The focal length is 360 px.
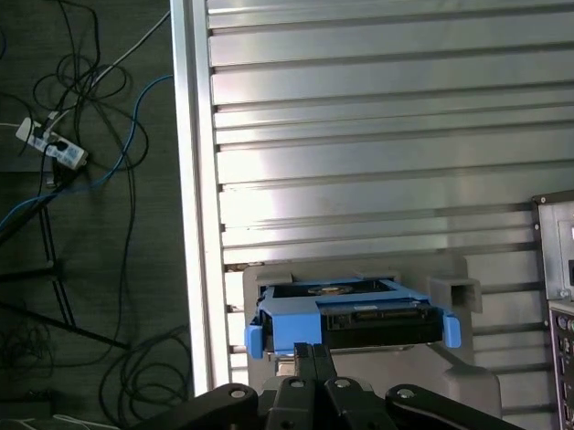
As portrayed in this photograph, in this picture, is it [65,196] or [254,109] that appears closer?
[254,109]

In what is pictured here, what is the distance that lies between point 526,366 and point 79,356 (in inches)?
50.73

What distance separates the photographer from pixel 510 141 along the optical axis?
362 mm

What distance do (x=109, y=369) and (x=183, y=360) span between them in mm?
250

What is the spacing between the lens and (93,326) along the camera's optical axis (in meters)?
1.188

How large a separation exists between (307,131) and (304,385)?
0.287m

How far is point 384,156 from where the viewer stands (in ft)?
1.185

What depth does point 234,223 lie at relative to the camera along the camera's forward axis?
36.0 cm

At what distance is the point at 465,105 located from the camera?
0.363m

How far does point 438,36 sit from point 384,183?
0.162 meters

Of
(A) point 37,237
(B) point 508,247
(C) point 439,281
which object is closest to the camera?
(C) point 439,281

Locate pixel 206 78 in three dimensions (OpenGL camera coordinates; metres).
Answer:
(-0.081, 0.137, -0.364)

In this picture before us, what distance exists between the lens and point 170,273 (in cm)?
119.6

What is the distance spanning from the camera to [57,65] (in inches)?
47.95

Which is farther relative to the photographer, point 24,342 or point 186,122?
point 24,342

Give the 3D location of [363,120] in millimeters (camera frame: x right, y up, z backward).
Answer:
(76, 94, -363)

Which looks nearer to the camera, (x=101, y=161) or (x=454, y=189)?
(x=454, y=189)

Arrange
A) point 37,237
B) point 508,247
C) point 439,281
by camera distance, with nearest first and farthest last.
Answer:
point 439,281 → point 508,247 → point 37,237

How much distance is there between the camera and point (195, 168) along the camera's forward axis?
36.1 cm

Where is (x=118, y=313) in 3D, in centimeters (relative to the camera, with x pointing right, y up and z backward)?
(-56.2, -32.9, -119.0)

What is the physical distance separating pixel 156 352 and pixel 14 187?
72.2cm

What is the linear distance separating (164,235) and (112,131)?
0.395m

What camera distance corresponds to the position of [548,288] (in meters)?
0.343
